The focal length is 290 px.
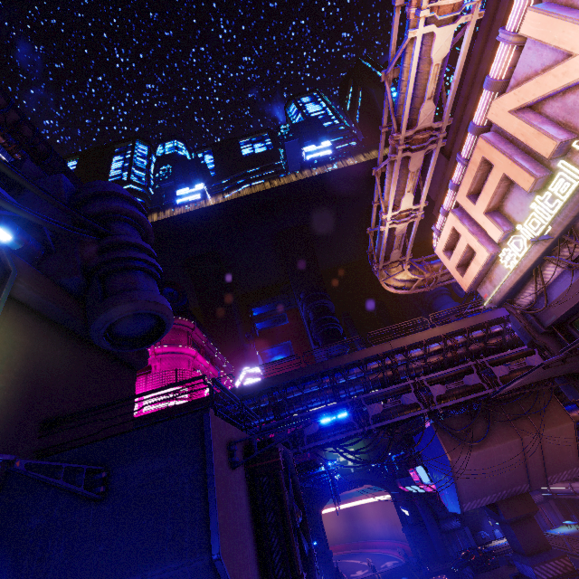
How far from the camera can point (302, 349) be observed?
72750 mm

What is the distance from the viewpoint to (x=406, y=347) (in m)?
22.1

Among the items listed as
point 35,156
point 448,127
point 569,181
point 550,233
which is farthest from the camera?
point 35,156

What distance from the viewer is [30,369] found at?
8281mm

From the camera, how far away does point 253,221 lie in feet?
241

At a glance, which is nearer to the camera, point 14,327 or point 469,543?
point 14,327

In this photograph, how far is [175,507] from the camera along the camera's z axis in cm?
602

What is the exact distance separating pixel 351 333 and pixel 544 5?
67.1 meters

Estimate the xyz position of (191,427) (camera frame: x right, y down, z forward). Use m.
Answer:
(-2.33, 3.28, 6.88)

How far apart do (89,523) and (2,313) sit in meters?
5.93

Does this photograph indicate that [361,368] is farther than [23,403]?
Yes

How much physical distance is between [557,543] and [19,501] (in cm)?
5365

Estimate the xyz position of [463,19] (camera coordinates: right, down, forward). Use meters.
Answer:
(6.56, -10.17, 10.91)

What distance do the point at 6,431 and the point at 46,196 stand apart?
6.32 metres

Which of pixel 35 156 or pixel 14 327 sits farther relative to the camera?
pixel 35 156

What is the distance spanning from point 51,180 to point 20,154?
78.2ft

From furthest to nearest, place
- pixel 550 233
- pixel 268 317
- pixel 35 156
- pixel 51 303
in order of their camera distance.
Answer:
pixel 268 317
pixel 35 156
pixel 550 233
pixel 51 303

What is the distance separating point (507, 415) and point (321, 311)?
42.9m

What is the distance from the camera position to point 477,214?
45.2ft

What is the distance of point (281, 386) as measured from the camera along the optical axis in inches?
901

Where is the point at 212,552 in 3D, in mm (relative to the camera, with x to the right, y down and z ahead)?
(-1461, 4965, 5469)

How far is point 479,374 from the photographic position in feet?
74.2

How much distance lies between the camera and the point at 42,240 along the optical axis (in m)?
11.0
